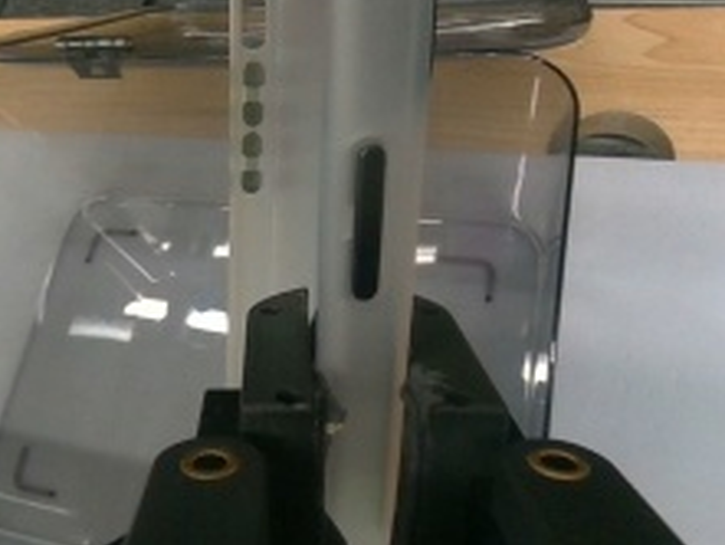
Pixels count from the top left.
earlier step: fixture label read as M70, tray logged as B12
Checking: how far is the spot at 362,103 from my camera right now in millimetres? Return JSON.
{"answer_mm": 72}
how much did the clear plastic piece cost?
i can't tell its price from a photo.
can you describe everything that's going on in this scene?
a black gripper with brass-coloured inserts is at the bottom, with a pale, frosted upright piece that has a dark rounded slot between its jaws. behind it are clear plastic pieces with rounded corners and some light reflections on them. they're over a white surface, with light wood grain showing near the top.
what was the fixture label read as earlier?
it was M70
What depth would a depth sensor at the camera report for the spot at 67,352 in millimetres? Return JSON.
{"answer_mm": 312}
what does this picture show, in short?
it's a close view of a black gripper around a pale upright piece, with clear plastic pieces behind it on a white and wood-grain background.
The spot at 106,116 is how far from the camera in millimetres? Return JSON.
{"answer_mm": 285}
